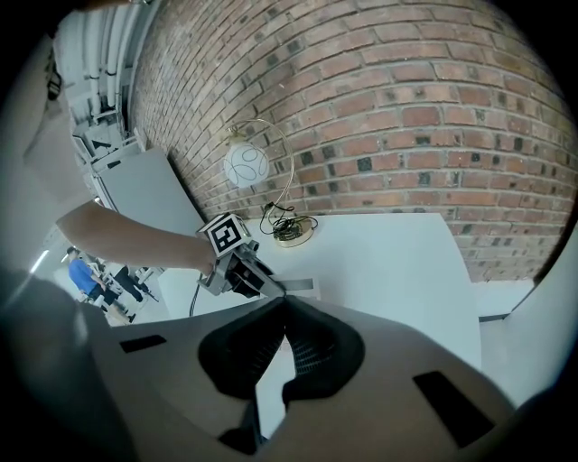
The calculator located at (302,285) is at a depth of 26.0 cm.
The distance from the camera to pixel (357,210) comes out to 46.8 cm.
Looking through the camera, pixel (355,173) is about 39.4 cm away.
From the camera's viewpoint, the farther of pixel (241,208) and pixel (219,228) is pixel (241,208).
